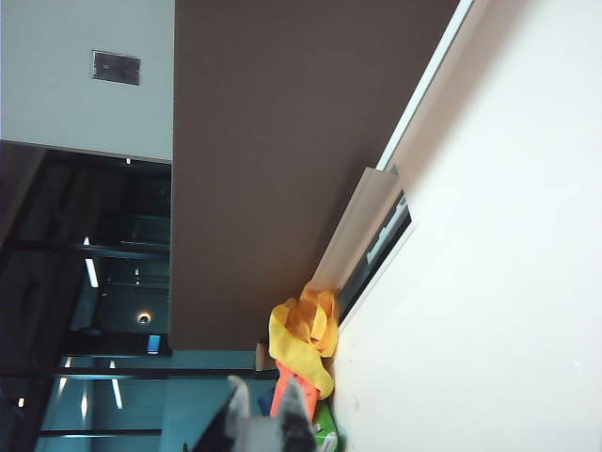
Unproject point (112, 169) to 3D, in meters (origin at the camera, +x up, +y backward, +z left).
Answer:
(0.618, -4.784, 2.159)

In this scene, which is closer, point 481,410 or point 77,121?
point 481,410

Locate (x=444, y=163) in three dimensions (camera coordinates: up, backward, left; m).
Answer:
(0.078, -0.544, -0.175)

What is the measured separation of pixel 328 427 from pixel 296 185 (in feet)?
1.469

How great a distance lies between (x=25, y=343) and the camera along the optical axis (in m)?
4.179

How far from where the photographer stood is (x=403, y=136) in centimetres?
66.1

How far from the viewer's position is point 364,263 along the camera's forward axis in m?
0.782

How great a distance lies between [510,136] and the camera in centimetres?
43.0

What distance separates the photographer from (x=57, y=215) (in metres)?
4.743

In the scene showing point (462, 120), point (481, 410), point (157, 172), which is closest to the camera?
point (481, 410)

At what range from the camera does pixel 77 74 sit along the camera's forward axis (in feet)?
6.670

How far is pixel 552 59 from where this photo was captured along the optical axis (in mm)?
384

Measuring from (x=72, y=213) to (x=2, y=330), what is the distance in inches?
67.19

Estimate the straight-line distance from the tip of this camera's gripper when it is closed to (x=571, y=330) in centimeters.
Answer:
33.4

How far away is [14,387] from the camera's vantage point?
3597 mm

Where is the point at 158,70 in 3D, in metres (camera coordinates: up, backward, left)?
(0.745, -2.075, 0.714)

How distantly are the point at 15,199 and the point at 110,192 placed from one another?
1748 millimetres

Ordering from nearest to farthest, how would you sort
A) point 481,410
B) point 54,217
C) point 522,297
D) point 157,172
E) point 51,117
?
point 522,297
point 481,410
point 51,117
point 54,217
point 157,172

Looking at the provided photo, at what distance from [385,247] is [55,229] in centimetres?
488.5

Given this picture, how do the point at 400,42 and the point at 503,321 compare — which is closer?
the point at 503,321

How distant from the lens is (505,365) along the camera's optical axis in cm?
41.2

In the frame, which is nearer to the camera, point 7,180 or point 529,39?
point 529,39

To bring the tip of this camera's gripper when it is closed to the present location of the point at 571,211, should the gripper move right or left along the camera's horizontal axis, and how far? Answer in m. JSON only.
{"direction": "right", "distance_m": 0.226}

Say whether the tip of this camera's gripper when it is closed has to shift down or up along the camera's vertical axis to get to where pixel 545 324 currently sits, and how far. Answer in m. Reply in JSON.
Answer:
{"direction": "down", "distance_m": 0.048}

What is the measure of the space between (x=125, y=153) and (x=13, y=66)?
609 mm

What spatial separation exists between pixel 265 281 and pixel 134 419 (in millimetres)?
3794

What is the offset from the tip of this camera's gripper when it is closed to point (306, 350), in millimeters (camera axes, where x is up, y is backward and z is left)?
(-225, -795, -8)
